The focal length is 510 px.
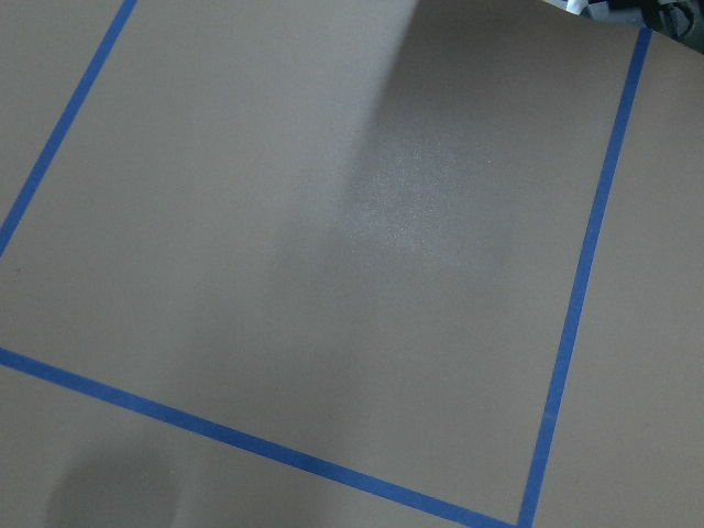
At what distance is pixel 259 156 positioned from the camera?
1.253 feet

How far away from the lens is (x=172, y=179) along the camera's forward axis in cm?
37.4

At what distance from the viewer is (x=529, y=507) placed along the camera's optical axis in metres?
0.337

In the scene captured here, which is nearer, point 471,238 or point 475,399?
point 475,399

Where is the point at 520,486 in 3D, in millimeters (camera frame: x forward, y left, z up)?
(340, -113, -151)

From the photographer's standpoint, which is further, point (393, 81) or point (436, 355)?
point (393, 81)

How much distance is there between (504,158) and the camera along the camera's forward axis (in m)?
0.393

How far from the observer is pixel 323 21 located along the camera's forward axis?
0.411m

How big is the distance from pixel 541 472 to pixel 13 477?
0.346 metres

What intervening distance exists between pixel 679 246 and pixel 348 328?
259 mm

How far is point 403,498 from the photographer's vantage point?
335 mm

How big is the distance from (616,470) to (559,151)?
9.27 inches

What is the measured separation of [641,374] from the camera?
1.185 feet

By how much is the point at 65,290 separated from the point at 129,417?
9.9cm

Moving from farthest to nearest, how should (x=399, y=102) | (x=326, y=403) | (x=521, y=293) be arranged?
(x=399, y=102), (x=521, y=293), (x=326, y=403)

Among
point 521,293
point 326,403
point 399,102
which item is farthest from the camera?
point 399,102

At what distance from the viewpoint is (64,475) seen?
326mm

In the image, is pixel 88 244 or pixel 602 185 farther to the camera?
pixel 602 185

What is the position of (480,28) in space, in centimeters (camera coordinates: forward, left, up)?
(41.8, -10.5, 19.3)

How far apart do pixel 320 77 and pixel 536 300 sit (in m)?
0.237

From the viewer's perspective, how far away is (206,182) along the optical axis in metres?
0.375

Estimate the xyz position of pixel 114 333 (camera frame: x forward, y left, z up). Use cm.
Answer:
(34.8, 16.3, -4.9)

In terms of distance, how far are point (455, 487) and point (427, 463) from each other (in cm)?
2.4
